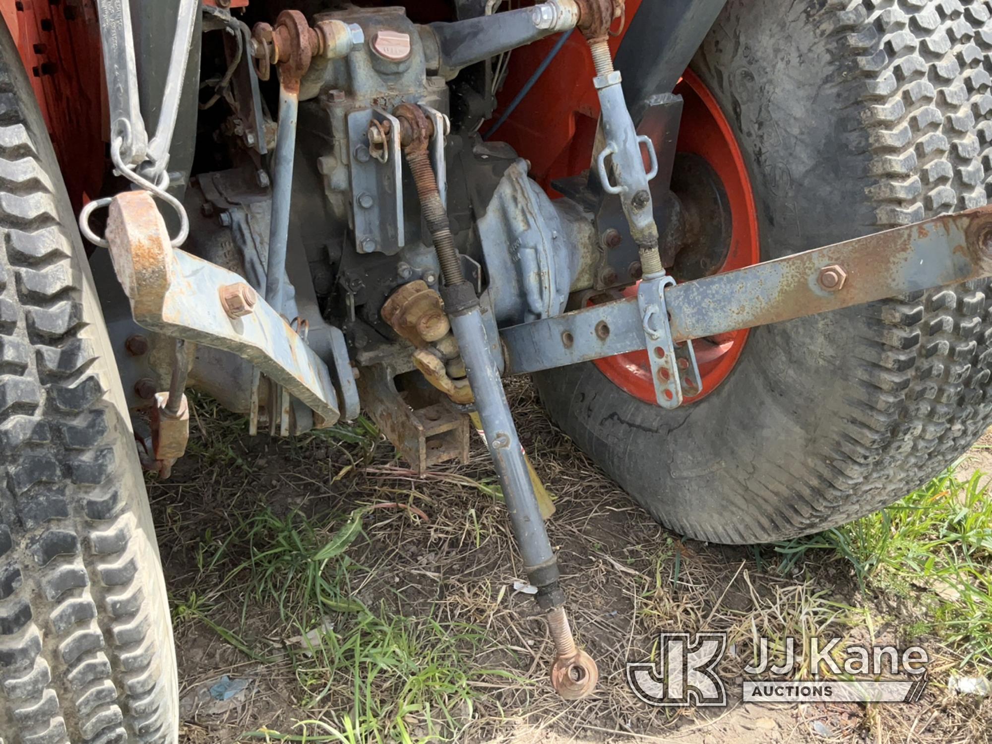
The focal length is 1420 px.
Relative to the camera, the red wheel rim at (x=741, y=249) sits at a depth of 7 feet.
